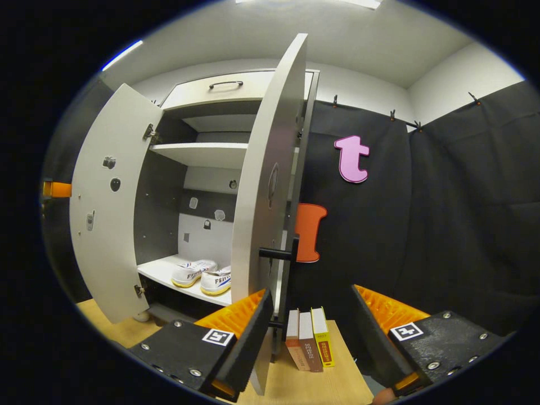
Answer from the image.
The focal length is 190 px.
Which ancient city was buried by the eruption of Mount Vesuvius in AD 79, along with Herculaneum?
Pompeii
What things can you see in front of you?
I can see an open cabinet with a pair of shoes inside, some books, two colourful letters, and dark curtains or panels on the walls.
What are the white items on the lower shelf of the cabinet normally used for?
They are shoes, which are worn to protect and cushion the feet.
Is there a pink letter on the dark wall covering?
Yes, a pink letter is on the dark wall covering.
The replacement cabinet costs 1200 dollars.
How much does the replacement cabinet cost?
1200 dollars
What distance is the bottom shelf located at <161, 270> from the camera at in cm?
54.4
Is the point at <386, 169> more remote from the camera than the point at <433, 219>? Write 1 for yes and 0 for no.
1
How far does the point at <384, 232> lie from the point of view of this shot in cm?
70.1
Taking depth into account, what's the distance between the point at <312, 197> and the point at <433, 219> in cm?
59.9
